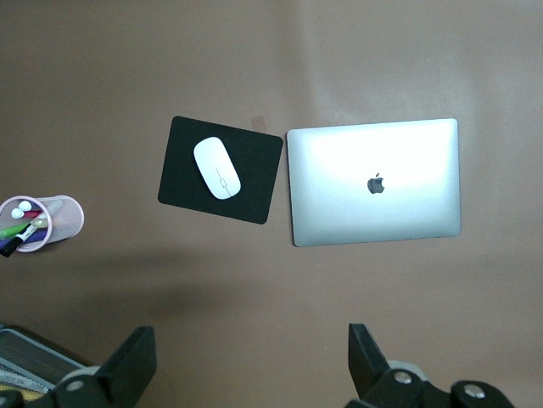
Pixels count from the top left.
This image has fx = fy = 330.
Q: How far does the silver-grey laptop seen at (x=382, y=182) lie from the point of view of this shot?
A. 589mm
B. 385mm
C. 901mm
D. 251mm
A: A.
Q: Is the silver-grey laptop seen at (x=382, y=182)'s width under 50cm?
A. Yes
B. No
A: A.
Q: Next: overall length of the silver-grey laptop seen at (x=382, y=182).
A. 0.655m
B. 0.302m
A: B.
